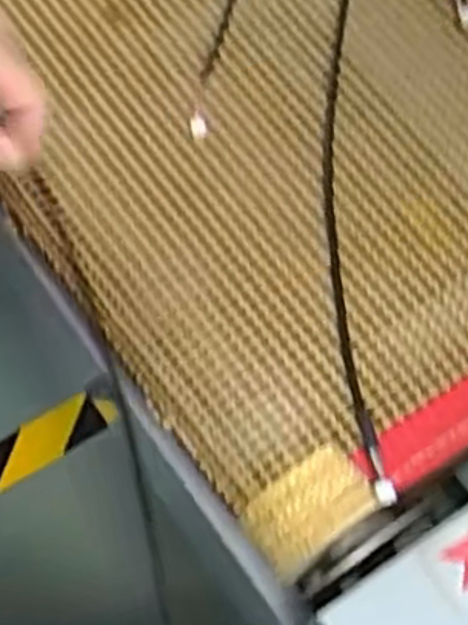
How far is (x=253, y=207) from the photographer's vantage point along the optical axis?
41.0 centimetres

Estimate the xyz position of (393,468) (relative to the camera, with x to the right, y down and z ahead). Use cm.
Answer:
(5.7, 5.6, 36.8)

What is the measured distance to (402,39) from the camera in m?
0.44

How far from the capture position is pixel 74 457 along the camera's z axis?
3.211 ft

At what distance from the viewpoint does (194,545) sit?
0.98 meters

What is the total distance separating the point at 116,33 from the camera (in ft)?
1.44

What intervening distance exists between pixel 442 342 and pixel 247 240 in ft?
0.28

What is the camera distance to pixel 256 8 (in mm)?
445

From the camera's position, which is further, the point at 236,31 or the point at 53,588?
the point at 53,588

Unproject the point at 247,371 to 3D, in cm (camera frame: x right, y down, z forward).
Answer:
(0.5, 2.2, 38.5)

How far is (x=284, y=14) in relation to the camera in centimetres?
44.7

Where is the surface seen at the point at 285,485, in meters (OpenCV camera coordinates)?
(0.019, 0.063, 0.368)

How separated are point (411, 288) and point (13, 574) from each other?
2.259ft

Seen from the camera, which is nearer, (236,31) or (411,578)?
(411,578)

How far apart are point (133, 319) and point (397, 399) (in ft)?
0.35

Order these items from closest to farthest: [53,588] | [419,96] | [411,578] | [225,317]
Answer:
[411,578] → [225,317] → [419,96] → [53,588]

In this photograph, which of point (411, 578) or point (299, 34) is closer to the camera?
point (411, 578)

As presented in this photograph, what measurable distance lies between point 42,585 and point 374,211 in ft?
2.23

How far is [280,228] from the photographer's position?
1.336ft

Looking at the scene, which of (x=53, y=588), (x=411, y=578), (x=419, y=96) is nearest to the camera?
(x=411, y=578)

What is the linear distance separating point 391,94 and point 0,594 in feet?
2.32

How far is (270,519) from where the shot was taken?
1.205 feet

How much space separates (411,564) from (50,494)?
0.68 metres
